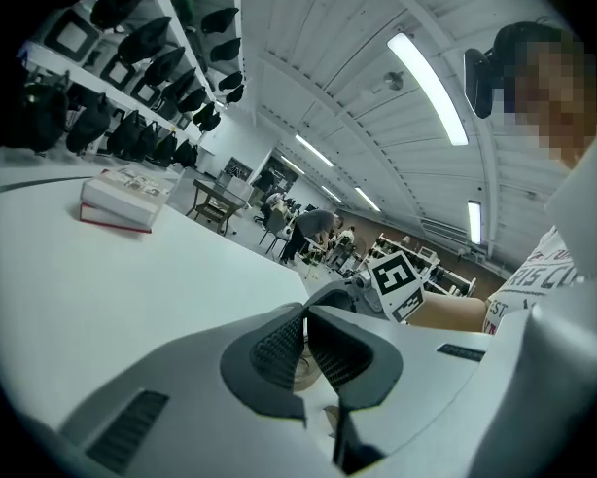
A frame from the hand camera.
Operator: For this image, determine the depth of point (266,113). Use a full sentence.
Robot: The camera sees point (266,113) at a depth of 3.24 m.
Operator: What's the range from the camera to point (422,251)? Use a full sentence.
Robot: The distance from the camera to point (422,251) is 3.10 m.
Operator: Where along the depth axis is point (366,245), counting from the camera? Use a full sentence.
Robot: Looking through the camera, point (366,245) is about 4.37 m away.
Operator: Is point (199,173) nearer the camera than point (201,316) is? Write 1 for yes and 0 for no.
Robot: 0
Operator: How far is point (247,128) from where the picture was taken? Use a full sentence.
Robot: The photo places point (247,128) at a depth of 3.93 m.
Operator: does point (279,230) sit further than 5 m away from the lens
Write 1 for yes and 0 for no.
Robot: 0
